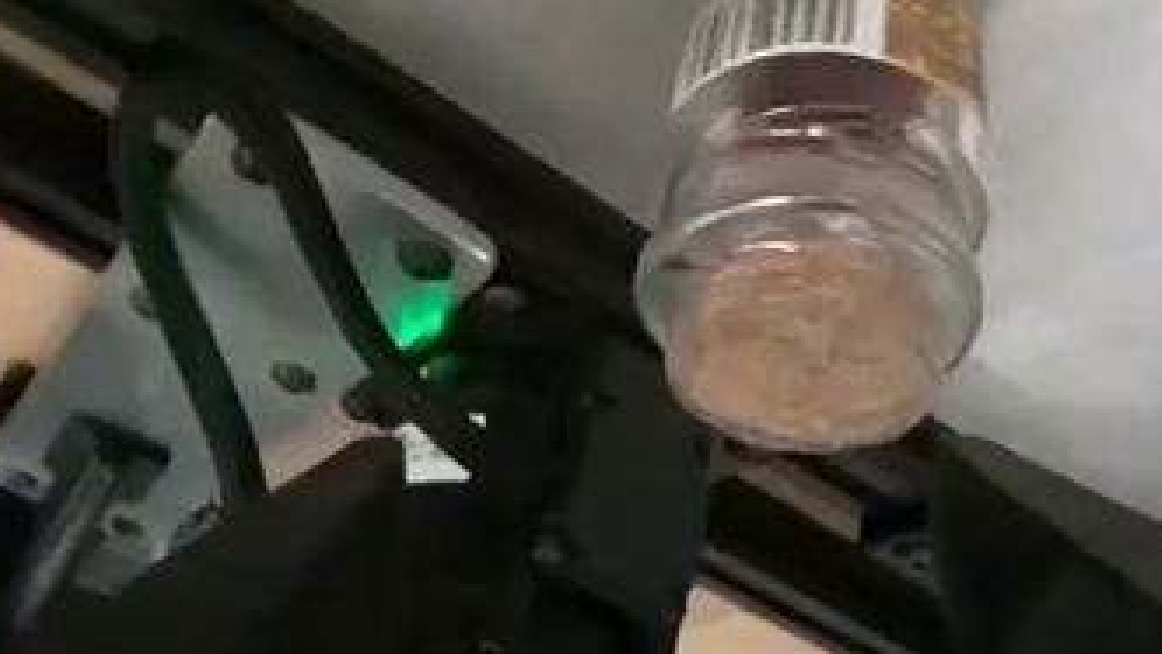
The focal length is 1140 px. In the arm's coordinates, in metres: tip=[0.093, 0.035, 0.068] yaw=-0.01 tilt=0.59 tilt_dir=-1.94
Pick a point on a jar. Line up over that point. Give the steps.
Jar: at (806, 288)
Where the gripper would land: (721, 299)
Gap right in the image ≈ 0.009 m
Gap up in the image ≈ 0.004 m
Image right, in the arm's axes = (cos(yaw), sin(yaw)) = (cos(-0.01), sin(-0.01)) = (1.000, -0.010)
Image up, in the arm's axes = (-sin(yaw), cos(yaw)) = (0.010, 1.000)
Move = gap right × image right + gap up × image up = 0.009 × (1.000, -0.010) + 0.004 × (0.010, 1.000) = (0.009, 0.004) m
Goal = tip + move = (0.093, 0.035) + (0.009, 0.004) = (0.102, 0.039) m
Length of the move = √(0.009² + 0.004²) = 0.010 m
Lined up already (within 0.02 m)? 0.010 < 0.02, so yes
